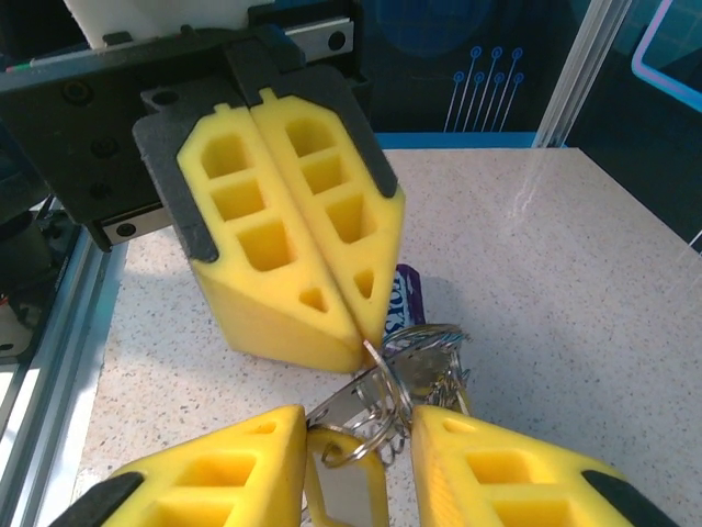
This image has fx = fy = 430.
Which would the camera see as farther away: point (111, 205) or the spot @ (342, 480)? point (111, 205)
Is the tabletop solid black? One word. No
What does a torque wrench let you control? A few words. How tightly a fastener is turned
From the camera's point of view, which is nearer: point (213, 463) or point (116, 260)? point (213, 463)
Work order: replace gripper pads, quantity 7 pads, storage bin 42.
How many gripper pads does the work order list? 7 pads
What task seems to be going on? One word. Handover
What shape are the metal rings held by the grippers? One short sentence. The metal rings are round loops.
